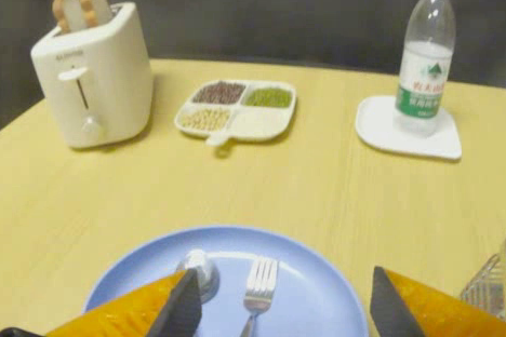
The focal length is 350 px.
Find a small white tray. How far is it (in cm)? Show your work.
Pixel: (257, 124)
Edges: (176, 112), (293, 112)
Size in pixels = 293 - 176 = 117 px
Real size ≈ 17.0 cm
Distance = focal length * real size / size in pixels = 350 * 17.0 / 117 = 50.9 cm
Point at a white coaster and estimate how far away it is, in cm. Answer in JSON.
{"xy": [440, 146], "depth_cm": 44.0}
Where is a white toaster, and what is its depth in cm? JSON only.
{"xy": [94, 70], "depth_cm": 37.7}
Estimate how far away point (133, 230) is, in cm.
32.1
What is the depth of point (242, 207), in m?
0.354
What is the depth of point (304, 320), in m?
0.234
